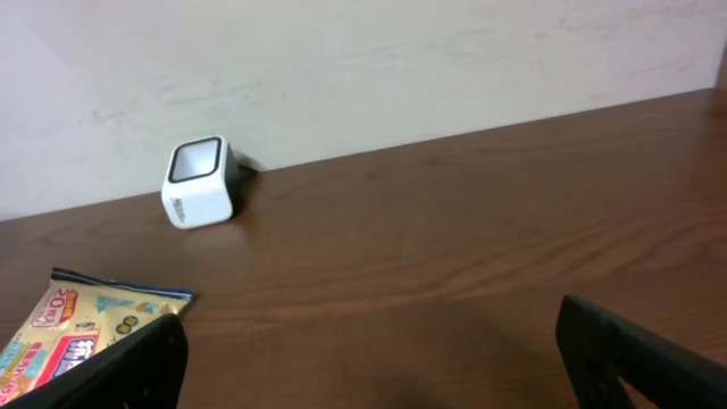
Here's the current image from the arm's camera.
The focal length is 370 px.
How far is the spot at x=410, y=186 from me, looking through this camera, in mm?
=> The spot at x=410, y=186 sits about 481 mm away.
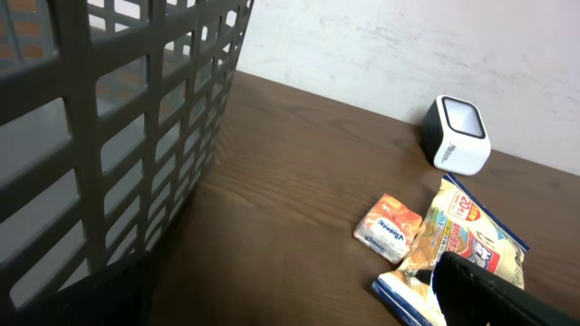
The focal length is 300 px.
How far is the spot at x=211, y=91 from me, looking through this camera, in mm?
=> The spot at x=211, y=91 sits about 196 mm away.
